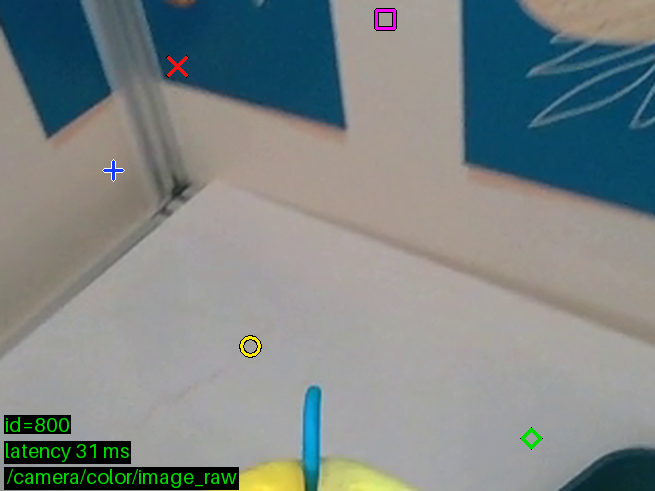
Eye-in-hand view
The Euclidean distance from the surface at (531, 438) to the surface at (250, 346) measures 10.4 in.
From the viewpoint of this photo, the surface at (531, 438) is 25.7 in away.
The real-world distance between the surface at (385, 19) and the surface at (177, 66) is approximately 11.5 in.
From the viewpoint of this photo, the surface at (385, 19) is 26.2 in away.
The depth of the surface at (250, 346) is 29.9 in.
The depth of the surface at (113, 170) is 36.5 in.
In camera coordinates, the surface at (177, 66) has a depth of 34.1 in.
